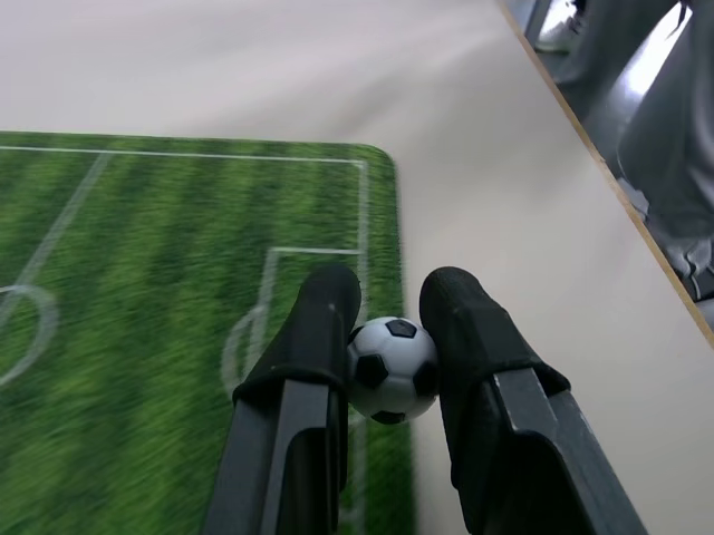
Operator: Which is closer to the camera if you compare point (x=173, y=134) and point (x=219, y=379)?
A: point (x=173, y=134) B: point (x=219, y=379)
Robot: B
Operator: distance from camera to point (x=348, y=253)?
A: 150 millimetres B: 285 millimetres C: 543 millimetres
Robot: A
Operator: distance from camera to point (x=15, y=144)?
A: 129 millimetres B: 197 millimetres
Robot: B
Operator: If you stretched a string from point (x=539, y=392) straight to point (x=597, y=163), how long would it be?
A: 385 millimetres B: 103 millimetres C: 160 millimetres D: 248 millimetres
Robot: C
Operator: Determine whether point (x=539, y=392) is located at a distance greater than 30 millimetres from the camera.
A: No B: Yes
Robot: B
